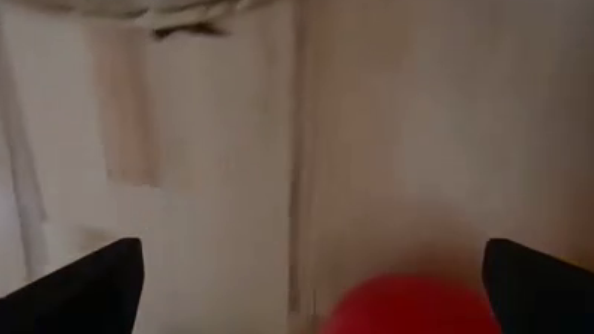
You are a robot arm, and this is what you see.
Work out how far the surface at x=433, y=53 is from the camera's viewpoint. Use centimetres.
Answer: About 18 cm.
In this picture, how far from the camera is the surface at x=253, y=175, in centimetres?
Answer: About 22 cm.
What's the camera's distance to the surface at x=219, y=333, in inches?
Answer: About 10 in.
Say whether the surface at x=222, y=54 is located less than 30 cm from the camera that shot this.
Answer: Yes.
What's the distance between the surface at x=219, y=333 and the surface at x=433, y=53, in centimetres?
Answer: About 18 cm.
